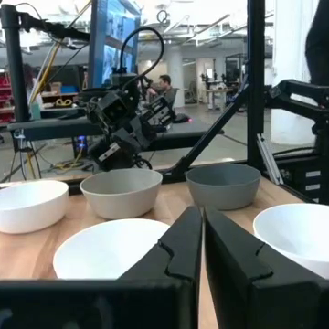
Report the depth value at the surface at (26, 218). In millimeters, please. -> 497 millimeters
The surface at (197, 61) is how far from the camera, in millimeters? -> 4162 millimeters
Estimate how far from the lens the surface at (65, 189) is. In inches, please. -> 23.5 inches
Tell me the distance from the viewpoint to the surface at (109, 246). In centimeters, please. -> 39.5 centimeters
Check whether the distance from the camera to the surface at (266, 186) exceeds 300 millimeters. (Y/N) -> Y
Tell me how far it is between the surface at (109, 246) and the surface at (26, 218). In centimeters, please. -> 18.7 centimeters
